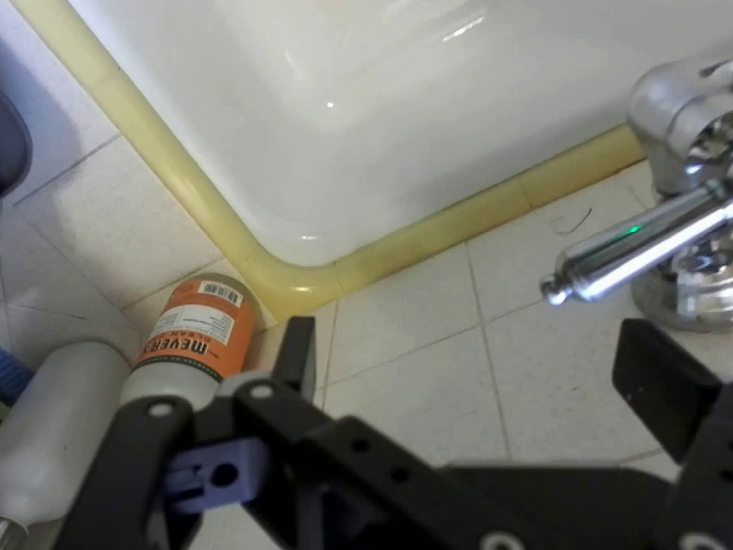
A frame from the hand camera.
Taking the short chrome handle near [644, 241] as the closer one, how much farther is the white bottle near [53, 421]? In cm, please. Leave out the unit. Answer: 21.5
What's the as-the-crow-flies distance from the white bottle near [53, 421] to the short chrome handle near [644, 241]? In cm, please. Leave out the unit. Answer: 39.4
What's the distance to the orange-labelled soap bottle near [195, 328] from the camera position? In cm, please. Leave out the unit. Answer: 36.6
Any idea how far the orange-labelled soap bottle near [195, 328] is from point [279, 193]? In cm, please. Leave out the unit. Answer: 13.1
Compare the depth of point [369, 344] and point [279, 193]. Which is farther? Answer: point [279, 193]
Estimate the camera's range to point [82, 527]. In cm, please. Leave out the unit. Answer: 7.9
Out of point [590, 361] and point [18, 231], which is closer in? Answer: point [590, 361]
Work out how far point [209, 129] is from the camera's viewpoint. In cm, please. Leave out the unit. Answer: 40.5
